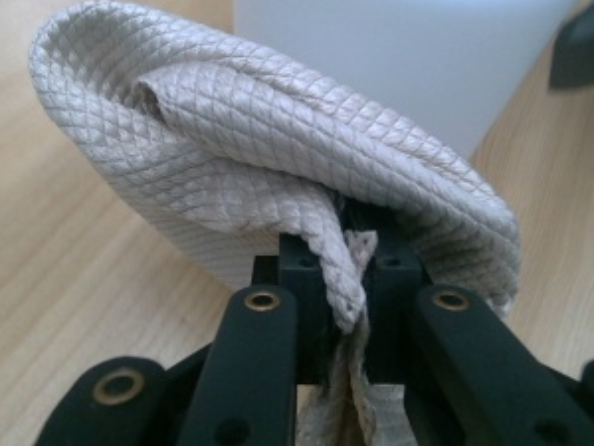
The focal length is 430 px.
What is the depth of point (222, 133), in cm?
8.6
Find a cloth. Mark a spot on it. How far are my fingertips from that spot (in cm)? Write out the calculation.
Where the fingertips would meet: pixel (326, 232), depth ≈ 11.2 cm
Cloth: pixel (226, 137), depth ≈ 8.6 cm
Forward = object depth - fingertip depth = 8.6 - 11.2 = -2.6 cm
Right of the fingertips ≈ -2.2 cm
Down from the fingertips ≈ -2.1 cm
Total distance = √(forward² + right² + down²) = √((-2.6)² + (-2.2)² + (-2.1)²) = 4.0 cm
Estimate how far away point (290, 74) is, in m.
0.09
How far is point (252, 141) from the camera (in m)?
0.09
